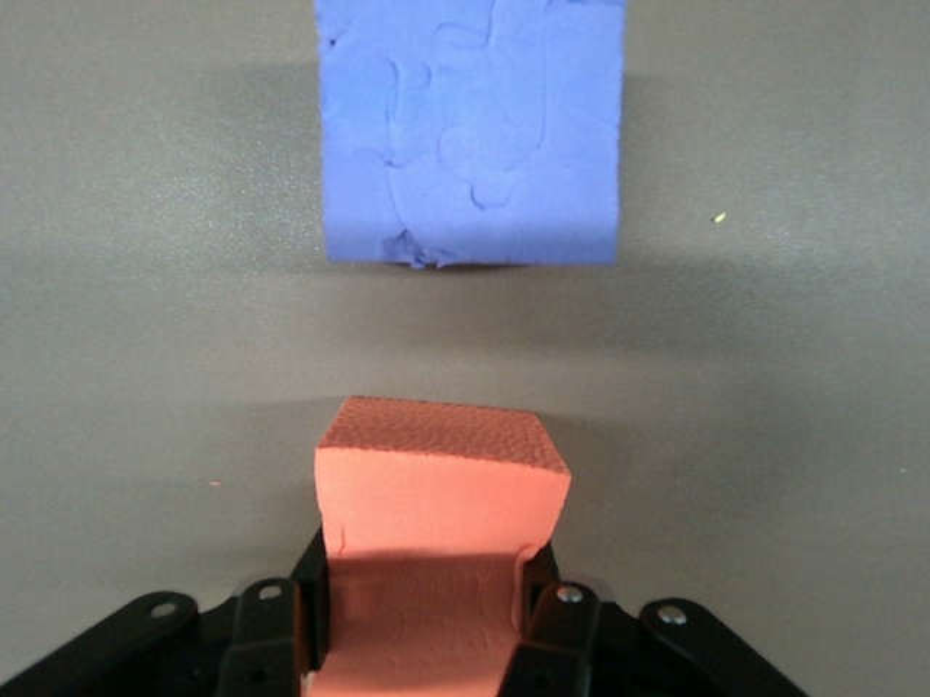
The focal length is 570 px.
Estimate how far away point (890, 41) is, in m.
0.169
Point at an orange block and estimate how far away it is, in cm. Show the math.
Pixel: (441, 497)
Endpoints: (327, 547), (536, 551)
Apparent size = sqrt((536 - 327)^2 + (551 - 547)^2) = 209 px
Actual size: about 5.0 cm
Distance = focal length * actual size / apparent size = 570 * 5.0 / 209 = 13.6 cm
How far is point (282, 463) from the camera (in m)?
0.184
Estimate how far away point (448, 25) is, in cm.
11.1
